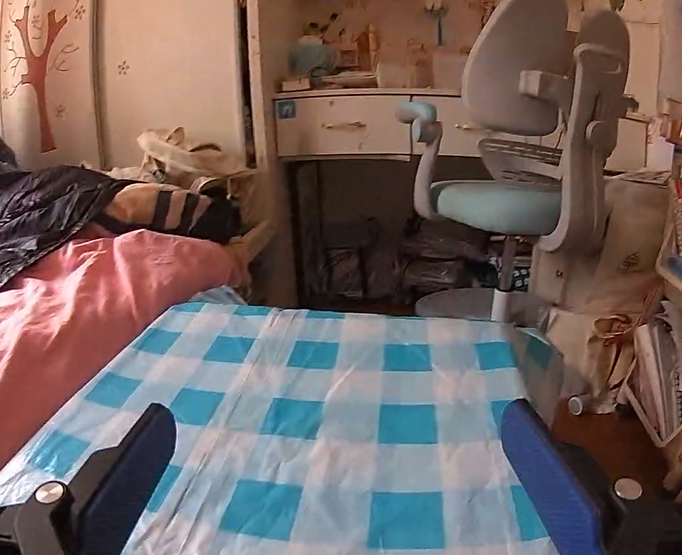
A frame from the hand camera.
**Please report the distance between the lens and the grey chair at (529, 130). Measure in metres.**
0.653

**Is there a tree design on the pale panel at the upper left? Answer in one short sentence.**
Yes, there is a reddish-brown tree design on it.

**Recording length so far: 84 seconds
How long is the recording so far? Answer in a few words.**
84 seconds

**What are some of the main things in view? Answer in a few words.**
Bed, desk, swivel chair, checked tablecloth, gripper fingers

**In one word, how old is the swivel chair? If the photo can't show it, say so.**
Unknown

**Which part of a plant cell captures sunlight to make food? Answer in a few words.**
The chloroplast

